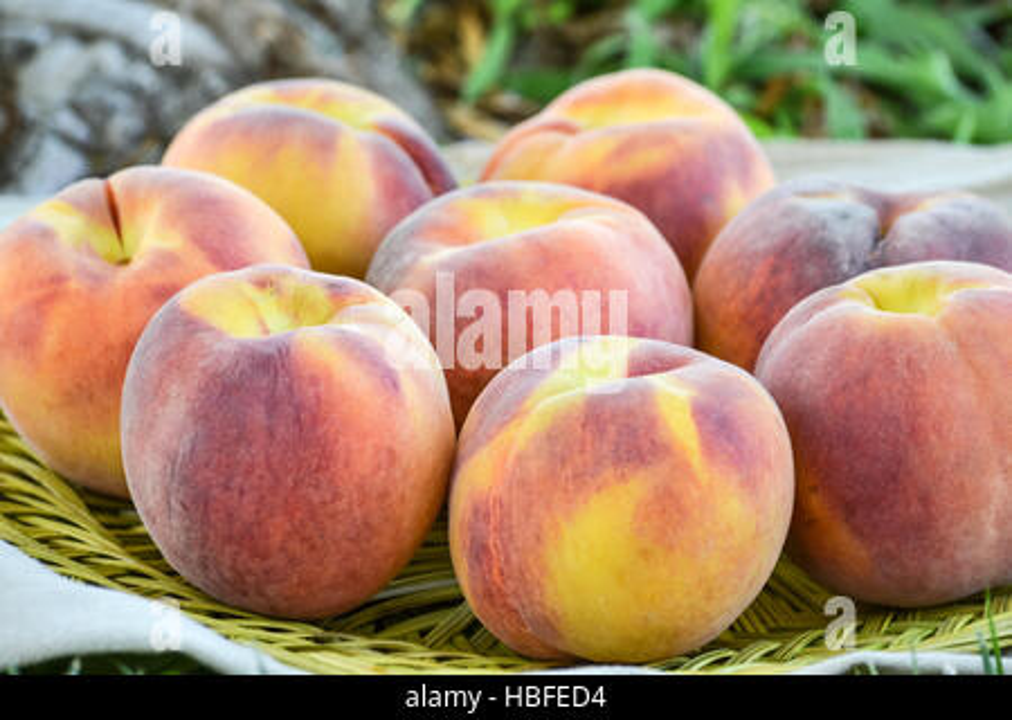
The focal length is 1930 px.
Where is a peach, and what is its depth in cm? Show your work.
Location: (286, 437)
Endpoints: (237, 271), (336, 613)
Size in pixels = sqrt((336 - 237)^2 + (613 - 271)^2) = 356 px
Actual size ≈ 7.5 cm
Distance from the camera = focal length * actual size / size in pixels = 1930 * 7.5 / 356 = 40.7 cm
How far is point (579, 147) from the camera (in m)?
0.53
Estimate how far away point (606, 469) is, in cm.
38.1
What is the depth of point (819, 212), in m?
0.47
